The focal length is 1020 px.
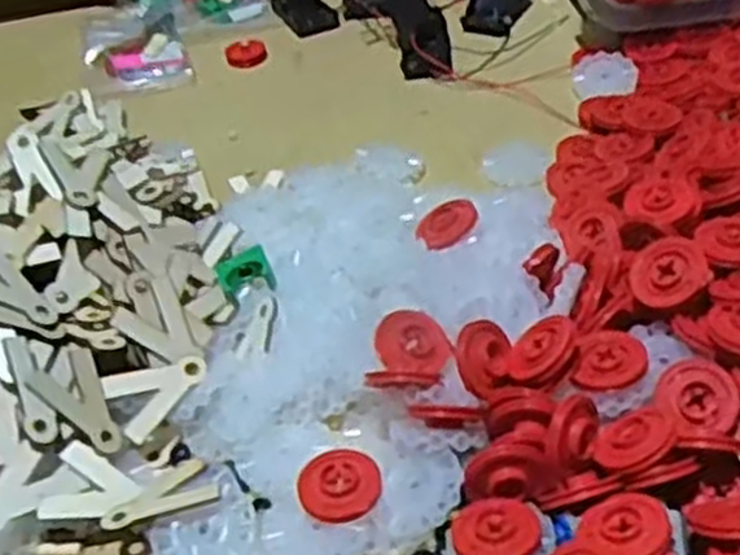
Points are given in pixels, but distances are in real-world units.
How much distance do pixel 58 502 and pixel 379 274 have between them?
17.0cm

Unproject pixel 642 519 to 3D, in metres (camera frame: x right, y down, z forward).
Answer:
(0.096, 0.085, 0.357)

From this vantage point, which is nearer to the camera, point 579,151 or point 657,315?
point 657,315

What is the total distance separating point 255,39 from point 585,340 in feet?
1.287

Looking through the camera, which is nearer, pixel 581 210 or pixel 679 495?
pixel 679 495

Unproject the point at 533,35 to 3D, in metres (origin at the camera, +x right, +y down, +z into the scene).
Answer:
(0.112, -0.166, 0.695)

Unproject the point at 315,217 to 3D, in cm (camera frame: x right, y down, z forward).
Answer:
(-2.8, -3.1, 52.2)

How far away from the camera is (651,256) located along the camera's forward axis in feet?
1.412

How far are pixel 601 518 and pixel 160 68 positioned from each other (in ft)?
1.515

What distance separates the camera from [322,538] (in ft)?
1.282

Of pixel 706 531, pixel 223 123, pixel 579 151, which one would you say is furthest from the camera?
pixel 223 123

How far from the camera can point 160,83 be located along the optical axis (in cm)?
68.6

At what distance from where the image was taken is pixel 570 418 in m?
0.380

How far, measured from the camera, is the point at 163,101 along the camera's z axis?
2.200ft

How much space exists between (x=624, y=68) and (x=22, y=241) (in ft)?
1.209

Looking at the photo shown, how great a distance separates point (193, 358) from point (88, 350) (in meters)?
0.044

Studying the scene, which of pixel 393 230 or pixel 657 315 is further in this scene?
pixel 393 230

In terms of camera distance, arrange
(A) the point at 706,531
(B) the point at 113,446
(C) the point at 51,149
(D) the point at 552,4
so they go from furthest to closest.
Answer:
(D) the point at 552,4
(C) the point at 51,149
(B) the point at 113,446
(A) the point at 706,531

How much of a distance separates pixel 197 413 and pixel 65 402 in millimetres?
54

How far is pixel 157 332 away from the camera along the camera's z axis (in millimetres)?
448

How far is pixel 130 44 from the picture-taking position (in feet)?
2.315

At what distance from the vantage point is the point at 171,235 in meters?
0.489

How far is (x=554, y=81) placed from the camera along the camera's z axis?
25.55 inches
